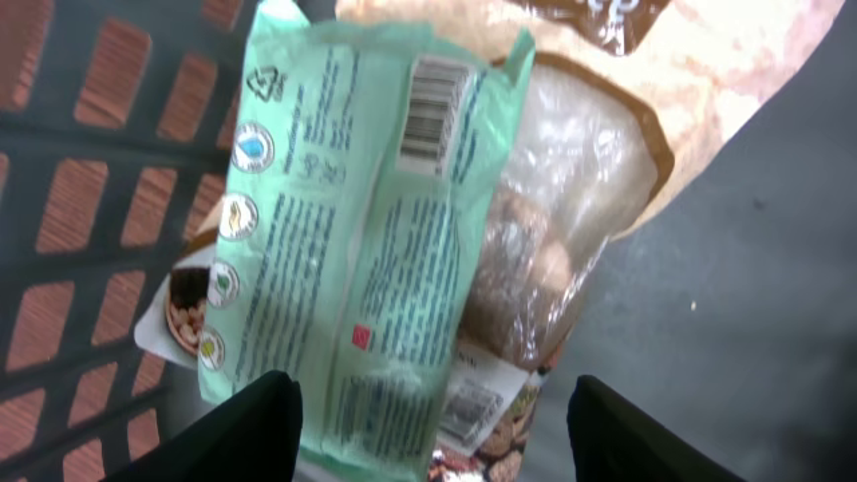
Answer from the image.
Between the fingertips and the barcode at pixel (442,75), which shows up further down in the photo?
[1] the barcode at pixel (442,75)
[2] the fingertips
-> [2]
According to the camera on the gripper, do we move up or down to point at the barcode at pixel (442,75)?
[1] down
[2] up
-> [2]
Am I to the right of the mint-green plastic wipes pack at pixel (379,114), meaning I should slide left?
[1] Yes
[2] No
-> [1]
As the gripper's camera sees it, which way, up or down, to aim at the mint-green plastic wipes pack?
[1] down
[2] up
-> [2]
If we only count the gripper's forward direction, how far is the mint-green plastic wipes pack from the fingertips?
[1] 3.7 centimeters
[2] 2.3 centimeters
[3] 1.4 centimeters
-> [1]
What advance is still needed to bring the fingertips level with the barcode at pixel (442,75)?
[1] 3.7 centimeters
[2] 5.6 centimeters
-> [1]
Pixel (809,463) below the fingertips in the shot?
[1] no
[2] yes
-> [2]
